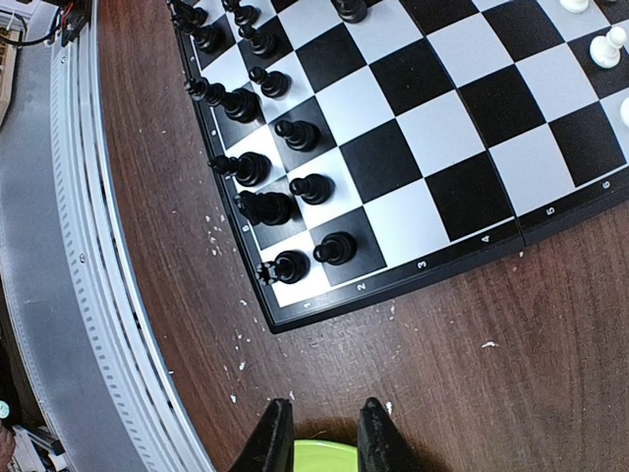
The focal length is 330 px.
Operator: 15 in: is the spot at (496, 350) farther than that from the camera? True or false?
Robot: False.
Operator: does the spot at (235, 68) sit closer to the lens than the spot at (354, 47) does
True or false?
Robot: False.
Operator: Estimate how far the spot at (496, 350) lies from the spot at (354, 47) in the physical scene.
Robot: 6.8 in.
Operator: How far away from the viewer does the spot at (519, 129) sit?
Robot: 4.9 in.
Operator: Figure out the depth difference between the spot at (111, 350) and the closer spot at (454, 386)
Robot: 4.9 in.
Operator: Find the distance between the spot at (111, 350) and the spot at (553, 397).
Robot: 14.8 in.
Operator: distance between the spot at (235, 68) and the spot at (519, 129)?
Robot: 6.3 in.
